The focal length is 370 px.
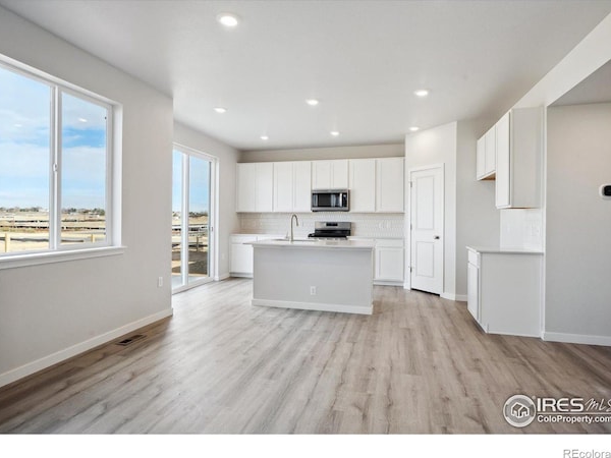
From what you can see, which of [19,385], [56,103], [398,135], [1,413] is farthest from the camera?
[398,135]

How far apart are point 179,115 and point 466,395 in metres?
4.83

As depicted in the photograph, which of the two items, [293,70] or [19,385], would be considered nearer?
[19,385]

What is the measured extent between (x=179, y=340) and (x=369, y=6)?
3219mm

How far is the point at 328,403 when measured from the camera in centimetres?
233

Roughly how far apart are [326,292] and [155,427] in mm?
2959

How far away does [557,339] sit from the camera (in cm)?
362

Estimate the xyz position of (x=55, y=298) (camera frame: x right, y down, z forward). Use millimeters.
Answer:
(-2003, 558, 2938)

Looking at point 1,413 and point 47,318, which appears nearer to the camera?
point 1,413

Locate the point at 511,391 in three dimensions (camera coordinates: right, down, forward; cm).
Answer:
(141, 111, 254)

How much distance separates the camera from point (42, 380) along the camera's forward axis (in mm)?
2628

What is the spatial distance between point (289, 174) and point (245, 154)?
123cm

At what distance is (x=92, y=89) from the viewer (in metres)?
3.28

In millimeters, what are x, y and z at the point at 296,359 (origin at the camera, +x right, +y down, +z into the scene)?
(-73, 1095, 3089)

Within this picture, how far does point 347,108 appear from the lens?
4.86 m

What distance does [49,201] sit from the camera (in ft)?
9.88

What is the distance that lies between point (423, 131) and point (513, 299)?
322 centimetres

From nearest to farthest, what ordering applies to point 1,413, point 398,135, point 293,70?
point 1,413 < point 293,70 < point 398,135

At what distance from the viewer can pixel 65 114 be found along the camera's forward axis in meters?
3.14

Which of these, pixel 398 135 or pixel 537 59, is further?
pixel 398 135

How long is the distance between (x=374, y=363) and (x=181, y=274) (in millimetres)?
4026

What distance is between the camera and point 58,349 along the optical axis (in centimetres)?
296

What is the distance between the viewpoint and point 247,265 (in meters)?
7.28
